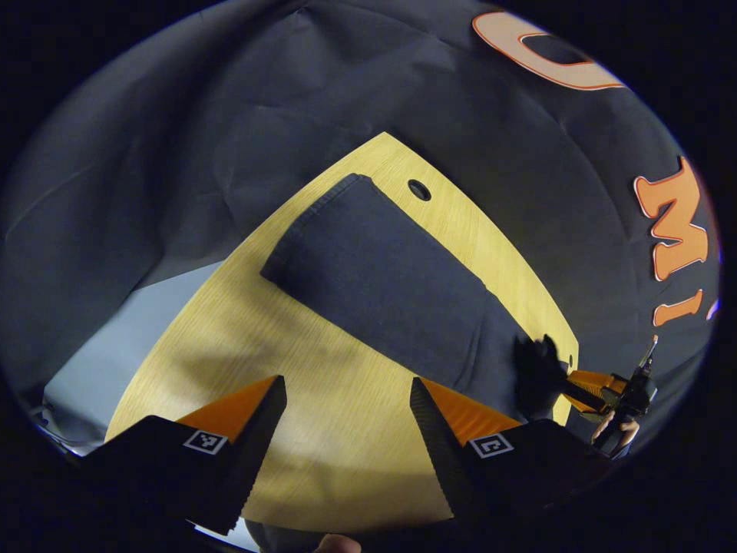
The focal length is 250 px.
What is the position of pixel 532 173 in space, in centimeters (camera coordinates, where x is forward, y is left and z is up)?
(32.1, -28.7, 20.1)

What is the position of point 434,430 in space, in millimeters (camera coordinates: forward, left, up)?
(93, -33, -83)

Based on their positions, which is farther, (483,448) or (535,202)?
(535,202)

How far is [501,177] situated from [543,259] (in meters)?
0.211

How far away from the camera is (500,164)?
1.159 ft

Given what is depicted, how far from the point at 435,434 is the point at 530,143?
44.9 cm

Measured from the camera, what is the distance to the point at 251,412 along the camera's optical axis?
9.0 cm

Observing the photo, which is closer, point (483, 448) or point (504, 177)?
point (483, 448)

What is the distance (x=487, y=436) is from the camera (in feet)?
0.222

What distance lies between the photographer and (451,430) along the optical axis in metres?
0.081

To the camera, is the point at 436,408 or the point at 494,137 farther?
the point at 494,137

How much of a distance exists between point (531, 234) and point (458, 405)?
45.0cm

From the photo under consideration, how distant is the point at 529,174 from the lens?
0.327 m

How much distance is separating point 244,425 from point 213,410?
0.022 metres

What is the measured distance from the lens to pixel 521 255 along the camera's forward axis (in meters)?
0.465

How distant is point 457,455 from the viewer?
0.063 m

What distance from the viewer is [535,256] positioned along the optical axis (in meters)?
0.436

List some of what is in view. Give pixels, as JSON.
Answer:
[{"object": "table", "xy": [320, 430]}]
